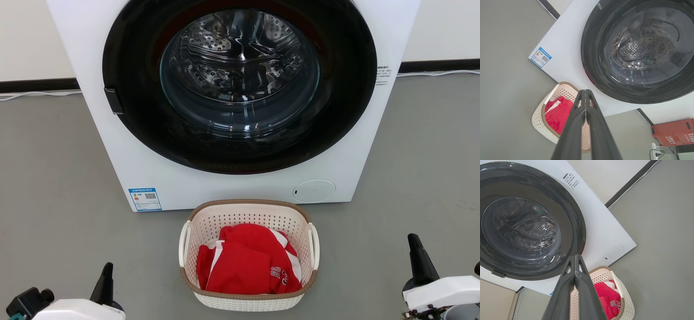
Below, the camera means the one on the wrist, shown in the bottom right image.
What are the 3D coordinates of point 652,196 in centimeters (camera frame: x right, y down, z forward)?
(44.5, -29.5, 81.6)

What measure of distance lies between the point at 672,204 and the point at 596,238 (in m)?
0.48

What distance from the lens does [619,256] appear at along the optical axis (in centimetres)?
66.6

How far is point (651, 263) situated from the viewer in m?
0.55

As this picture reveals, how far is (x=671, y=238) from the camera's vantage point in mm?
563

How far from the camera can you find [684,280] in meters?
0.43

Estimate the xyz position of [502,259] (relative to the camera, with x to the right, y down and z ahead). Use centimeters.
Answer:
(-40.5, 9.3, 47.4)

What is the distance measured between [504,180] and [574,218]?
0.25 metres

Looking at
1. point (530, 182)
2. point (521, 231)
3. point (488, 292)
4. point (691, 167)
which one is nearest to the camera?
point (530, 182)

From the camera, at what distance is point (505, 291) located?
1.36 meters

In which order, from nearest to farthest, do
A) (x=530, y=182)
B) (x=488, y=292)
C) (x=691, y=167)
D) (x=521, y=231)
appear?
1. (x=530, y=182)
2. (x=521, y=231)
3. (x=691, y=167)
4. (x=488, y=292)

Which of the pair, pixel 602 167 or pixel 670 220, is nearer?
pixel 670 220

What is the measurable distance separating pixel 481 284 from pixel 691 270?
198.1cm

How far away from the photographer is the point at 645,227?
0.70 metres

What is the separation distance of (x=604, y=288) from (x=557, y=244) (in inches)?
12.60

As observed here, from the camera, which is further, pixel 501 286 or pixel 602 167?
pixel 501 286

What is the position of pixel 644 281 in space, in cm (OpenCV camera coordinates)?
(26.2, 19.2, 52.0)

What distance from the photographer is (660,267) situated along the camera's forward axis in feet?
1.68

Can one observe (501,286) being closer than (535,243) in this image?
No

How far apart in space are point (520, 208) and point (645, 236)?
0.66 m

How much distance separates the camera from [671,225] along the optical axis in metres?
0.60

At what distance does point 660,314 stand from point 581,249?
0.39 meters

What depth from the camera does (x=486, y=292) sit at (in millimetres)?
1192
